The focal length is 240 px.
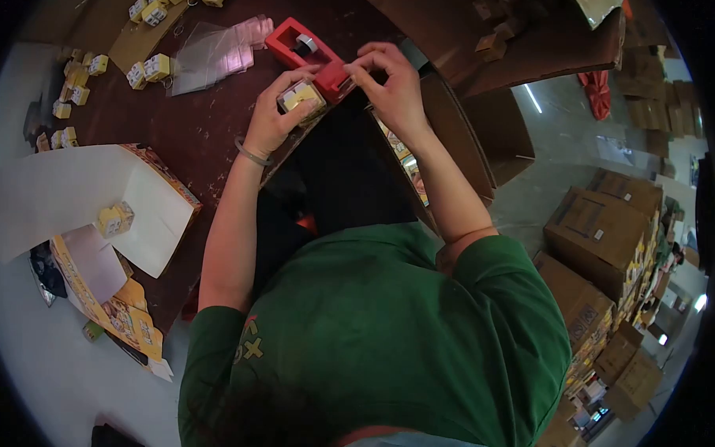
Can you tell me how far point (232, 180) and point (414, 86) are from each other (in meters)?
0.269

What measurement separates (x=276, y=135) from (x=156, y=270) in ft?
1.263

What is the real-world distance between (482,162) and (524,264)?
0.459 m

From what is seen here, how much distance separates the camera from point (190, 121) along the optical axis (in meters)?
0.333

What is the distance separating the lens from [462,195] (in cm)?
32.5

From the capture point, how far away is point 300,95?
0.283 metres

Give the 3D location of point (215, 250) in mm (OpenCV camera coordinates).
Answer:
(-199, 41, 298)

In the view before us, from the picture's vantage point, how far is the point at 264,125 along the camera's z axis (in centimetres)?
27.8

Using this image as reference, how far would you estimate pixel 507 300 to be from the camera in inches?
7.53

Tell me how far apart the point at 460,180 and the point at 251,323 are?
325 millimetres

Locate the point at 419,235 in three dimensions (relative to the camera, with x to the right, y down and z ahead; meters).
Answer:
(0.125, 0.024, 0.479)

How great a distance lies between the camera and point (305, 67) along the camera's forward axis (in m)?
0.274

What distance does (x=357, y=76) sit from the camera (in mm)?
252

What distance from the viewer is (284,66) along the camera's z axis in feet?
1.072

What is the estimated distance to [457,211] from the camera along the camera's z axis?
33.3 cm

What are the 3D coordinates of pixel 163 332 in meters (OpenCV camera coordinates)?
(-0.530, 0.313, 0.462)

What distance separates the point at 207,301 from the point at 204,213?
18.7 centimetres
